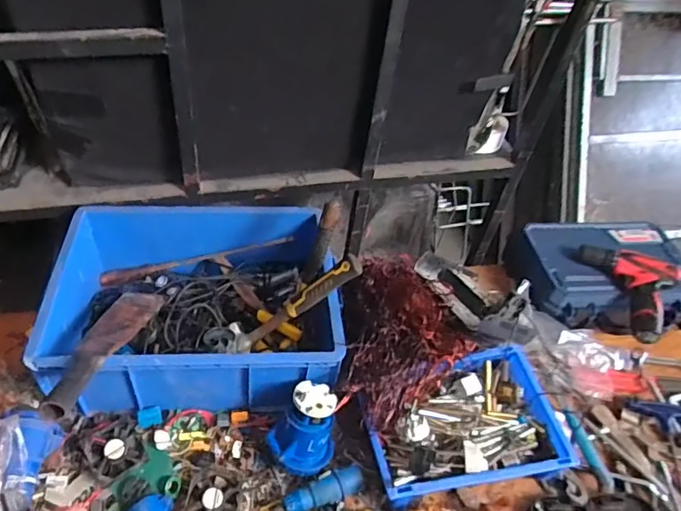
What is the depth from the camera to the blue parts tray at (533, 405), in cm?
85.3
